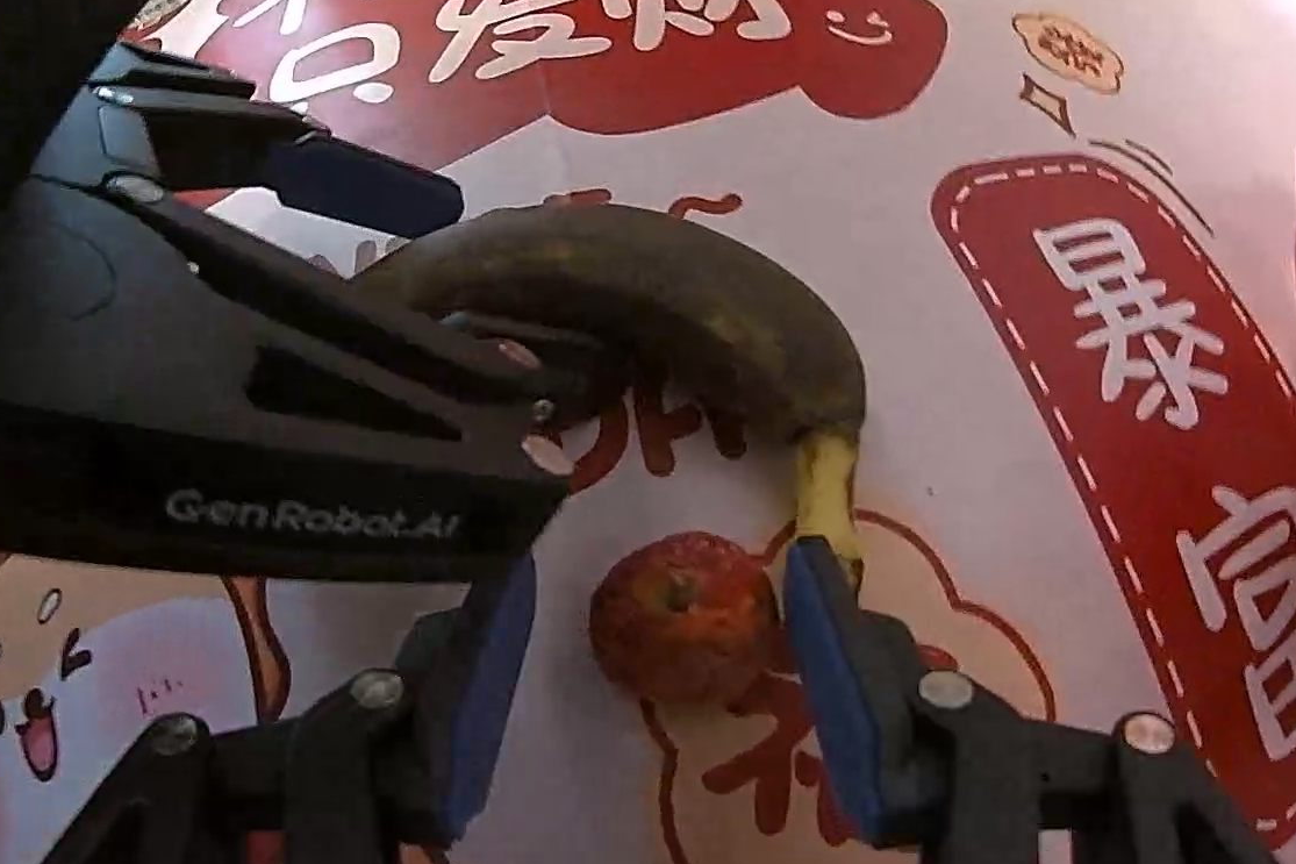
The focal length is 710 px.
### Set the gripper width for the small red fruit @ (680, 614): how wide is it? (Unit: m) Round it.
That'd be about 0.03 m.

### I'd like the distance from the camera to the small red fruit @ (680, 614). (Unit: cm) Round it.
The camera is 11 cm from the small red fruit @ (680, 614).

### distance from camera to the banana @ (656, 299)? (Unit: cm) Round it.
Approximately 14 cm.

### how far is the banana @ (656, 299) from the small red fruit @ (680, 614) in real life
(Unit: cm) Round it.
Just about 6 cm.

